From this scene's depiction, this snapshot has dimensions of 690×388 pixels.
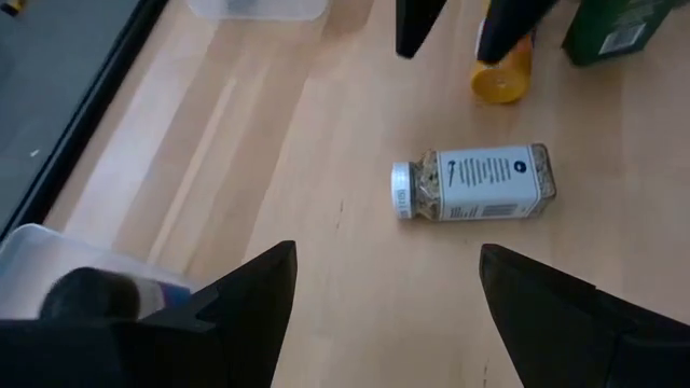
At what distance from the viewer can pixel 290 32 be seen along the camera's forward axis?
403 mm

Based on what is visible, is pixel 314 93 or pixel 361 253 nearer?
pixel 361 253

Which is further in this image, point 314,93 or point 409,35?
point 314,93

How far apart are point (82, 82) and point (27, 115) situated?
0.365 metres

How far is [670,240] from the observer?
241mm

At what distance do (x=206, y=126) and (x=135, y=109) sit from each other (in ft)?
0.356

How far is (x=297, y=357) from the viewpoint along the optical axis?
264 mm

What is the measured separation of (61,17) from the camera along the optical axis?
234.7cm

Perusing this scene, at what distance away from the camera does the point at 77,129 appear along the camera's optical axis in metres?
0.397

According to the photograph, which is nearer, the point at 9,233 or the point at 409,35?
the point at 409,35

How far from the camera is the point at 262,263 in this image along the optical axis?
3.45 inches

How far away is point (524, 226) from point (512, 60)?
0.427ft

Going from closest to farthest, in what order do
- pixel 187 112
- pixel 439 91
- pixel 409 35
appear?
1. pixel 409 35
2. pixel 439 91
3. pixel 187 112

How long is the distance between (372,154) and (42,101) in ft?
8.398

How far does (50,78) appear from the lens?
2.112 meters

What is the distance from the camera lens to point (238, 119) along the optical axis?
1.207ft

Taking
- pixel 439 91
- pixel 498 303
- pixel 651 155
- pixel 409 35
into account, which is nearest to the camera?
pixel 498 303

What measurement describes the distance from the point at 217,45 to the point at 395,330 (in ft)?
1.243

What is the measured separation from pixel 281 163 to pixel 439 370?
22.0 centimetres

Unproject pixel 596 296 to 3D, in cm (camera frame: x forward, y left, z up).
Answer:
(6.9, -5.0, -2.0)

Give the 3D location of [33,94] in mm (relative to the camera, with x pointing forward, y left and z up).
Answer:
(2080, 1892, 622)

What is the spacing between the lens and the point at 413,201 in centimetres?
25.4

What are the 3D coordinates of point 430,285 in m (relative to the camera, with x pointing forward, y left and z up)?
(0.264, -0.062, -0.066)
